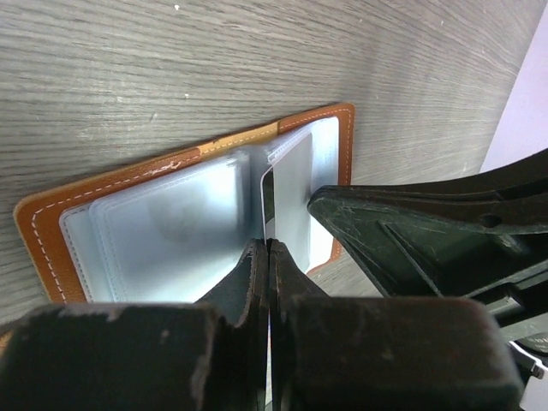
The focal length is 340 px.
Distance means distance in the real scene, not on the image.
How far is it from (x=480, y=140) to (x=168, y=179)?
504 millimetres

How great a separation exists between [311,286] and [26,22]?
9.4 centimetres

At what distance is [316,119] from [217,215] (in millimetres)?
71

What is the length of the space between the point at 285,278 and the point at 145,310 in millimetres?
66

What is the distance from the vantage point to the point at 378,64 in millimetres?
197

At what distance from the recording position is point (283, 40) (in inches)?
5.38

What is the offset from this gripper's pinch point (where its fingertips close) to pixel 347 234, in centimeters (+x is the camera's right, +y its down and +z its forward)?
(4.1, -0.4, 2.4)

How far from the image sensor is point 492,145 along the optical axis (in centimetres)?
56.0

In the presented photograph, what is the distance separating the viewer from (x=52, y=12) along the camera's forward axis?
80 mm

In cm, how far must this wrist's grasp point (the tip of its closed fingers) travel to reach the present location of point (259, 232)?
0.8

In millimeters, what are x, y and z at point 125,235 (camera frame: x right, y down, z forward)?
(-49, 9, 110)

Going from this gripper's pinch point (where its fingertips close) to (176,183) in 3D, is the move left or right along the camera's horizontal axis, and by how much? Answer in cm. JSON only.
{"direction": "left", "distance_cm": 3.1}

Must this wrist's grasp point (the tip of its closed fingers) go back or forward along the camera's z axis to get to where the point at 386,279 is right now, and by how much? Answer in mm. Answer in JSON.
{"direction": "forward", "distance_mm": 26}

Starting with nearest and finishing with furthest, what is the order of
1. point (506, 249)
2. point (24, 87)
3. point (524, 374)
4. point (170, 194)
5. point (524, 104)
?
point (24, 87)
point (170, 194)
point (506, 249)
point (524, 374)
point (524, 104)

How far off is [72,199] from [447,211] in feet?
0.470

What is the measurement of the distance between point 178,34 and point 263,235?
3.34 inches

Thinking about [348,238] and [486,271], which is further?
[348,238]

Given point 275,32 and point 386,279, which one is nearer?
point 275,32

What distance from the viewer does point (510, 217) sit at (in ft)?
0.442

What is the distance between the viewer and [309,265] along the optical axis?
208mm

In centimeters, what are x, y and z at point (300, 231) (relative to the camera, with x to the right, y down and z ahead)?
(1.4, 1.3, 18.3)

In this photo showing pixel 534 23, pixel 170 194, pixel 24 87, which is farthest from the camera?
pixel 534 23

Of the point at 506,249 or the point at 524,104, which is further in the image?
the point at 524,104

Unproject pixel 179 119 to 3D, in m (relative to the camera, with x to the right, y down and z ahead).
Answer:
(-0.033, -0.030, 0.115)

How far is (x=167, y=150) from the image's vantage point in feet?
0.379

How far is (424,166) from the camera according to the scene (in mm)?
330

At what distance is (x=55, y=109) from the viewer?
3.42 inches
